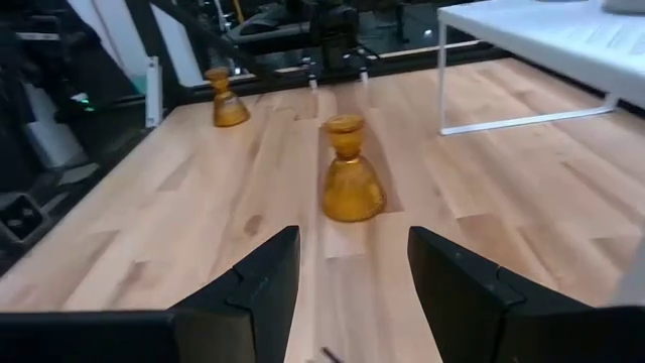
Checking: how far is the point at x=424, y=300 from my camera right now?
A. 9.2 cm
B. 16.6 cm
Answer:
A. 9.2 cm
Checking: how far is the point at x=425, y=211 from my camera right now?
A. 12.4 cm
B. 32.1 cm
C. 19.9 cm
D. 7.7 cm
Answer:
B. 32.1 cm
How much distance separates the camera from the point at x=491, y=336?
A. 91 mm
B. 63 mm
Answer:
B. 63 mm
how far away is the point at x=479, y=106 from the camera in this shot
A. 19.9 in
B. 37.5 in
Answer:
A. 19.9 in
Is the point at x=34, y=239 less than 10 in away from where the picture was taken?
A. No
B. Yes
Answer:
A. No
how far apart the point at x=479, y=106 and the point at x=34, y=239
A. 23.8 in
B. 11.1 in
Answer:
A. 23.8 in
